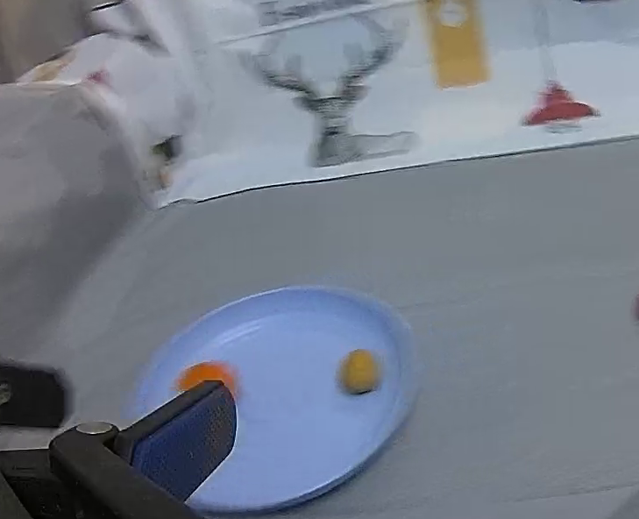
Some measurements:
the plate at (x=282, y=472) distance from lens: 15 in
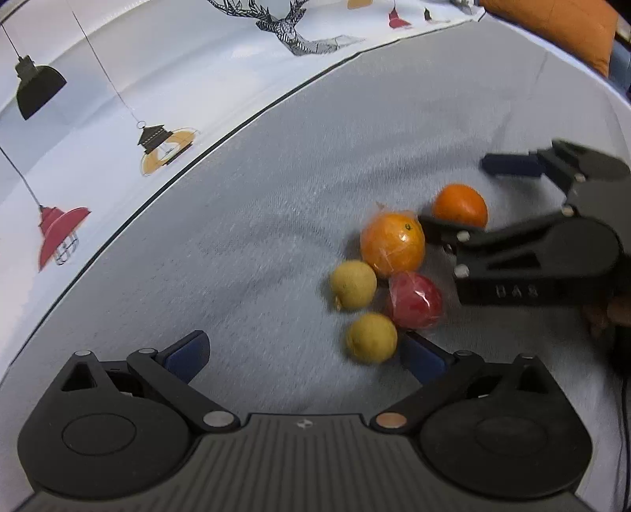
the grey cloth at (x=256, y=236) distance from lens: 7 in
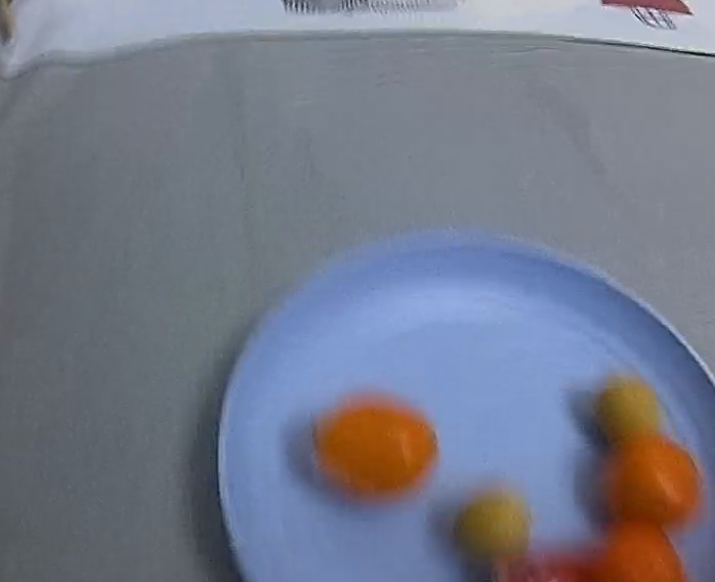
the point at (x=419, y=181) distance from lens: 15 in
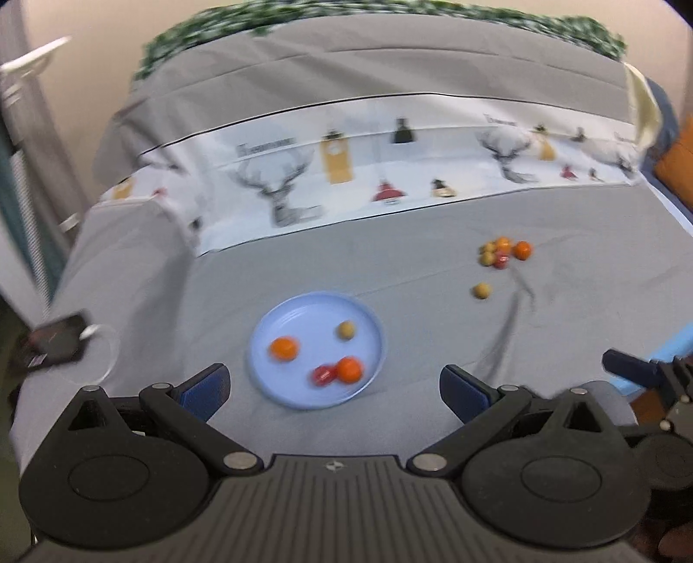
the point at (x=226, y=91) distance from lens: 23 in
